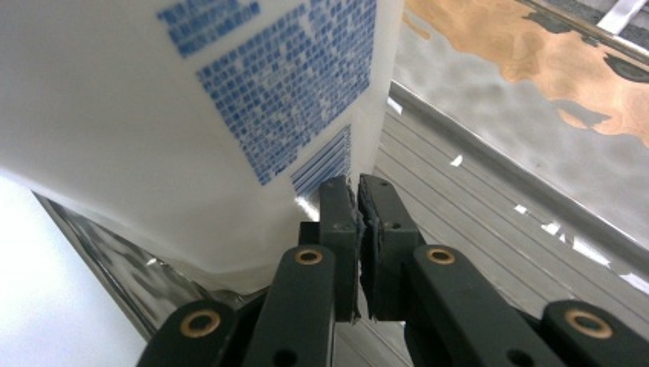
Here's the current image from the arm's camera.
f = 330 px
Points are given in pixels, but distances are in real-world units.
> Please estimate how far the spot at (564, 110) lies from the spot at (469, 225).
2.4 inches
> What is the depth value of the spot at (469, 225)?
6.2 inches
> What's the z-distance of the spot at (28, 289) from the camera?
6.0 inches
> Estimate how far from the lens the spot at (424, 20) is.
6.0 inches
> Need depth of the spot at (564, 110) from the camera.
5.2 inches
